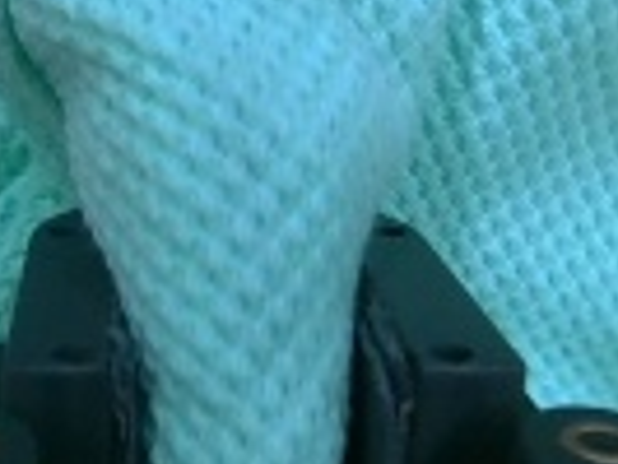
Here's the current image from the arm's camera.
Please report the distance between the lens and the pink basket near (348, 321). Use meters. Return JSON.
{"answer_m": null}
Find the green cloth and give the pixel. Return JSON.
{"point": [253, 99]}
